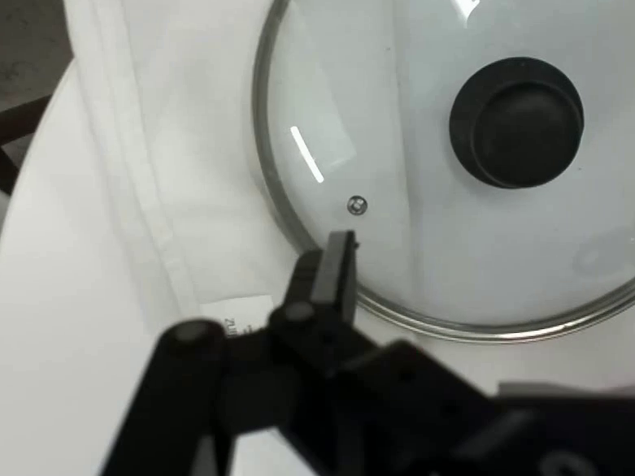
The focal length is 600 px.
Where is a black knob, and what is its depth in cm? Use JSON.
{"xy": [517, 113], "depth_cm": 23.4}
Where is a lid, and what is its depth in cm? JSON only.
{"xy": [510, 62], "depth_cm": 25.1}
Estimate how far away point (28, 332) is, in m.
0.337
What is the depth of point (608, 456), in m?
0.084
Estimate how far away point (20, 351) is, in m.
0.341
